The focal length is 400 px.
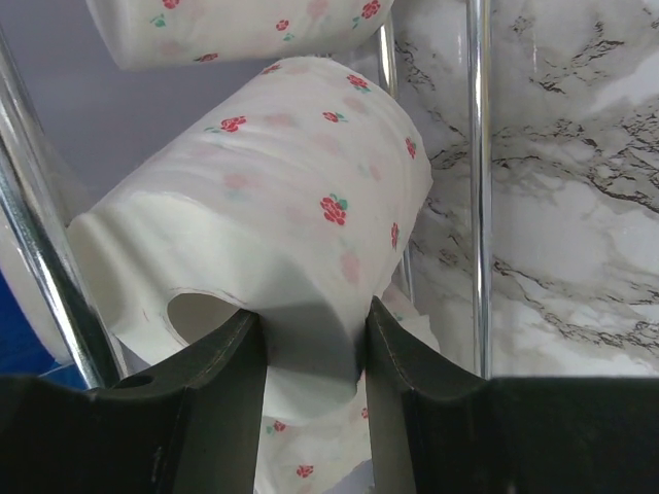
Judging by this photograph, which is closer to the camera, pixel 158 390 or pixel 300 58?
pixel 158 390

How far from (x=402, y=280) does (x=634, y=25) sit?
165 mm

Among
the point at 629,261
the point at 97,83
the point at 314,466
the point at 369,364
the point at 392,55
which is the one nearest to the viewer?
the point at 369,364

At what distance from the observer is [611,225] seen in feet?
0.544

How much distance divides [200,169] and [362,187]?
51mm

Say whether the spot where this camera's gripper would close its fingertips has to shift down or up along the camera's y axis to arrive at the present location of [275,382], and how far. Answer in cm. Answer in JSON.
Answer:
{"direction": "down", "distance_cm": 2.8}

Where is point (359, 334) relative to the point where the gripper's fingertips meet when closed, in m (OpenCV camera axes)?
(0.015, 0.006, -0.029)

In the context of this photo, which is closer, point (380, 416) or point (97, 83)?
point (380, 416)

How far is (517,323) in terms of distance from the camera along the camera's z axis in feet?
0.733

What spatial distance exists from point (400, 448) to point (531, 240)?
164 mm

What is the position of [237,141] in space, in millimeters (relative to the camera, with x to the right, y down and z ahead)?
(-30, -35, 126)

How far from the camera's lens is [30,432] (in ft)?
0.113

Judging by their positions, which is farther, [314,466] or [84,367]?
[314,466]

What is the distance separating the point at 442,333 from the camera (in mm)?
280

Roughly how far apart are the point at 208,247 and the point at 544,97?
15.4 cm

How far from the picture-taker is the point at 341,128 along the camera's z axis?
0.143 metres

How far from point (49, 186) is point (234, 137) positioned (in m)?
0.052

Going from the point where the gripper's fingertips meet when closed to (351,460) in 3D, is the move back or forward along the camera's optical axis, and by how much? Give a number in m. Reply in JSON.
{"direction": "forward", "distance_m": 0.063}

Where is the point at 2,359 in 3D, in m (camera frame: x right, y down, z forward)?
(-0.089, 0.029, 0.108)

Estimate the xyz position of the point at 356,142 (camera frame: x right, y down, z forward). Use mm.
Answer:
(9, -39, 143)

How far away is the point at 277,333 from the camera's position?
0.124m

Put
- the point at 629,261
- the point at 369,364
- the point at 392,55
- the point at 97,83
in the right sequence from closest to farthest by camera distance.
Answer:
the point at 369,364 → the point at 629,261 → the point at 392,55 → the point at 97,83

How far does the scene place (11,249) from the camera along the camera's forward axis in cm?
9.6

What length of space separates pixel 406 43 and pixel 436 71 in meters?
0.027

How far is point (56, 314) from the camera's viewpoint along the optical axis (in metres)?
0.100

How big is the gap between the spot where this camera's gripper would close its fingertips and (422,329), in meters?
0.109

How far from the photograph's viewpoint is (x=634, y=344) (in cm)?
17.3
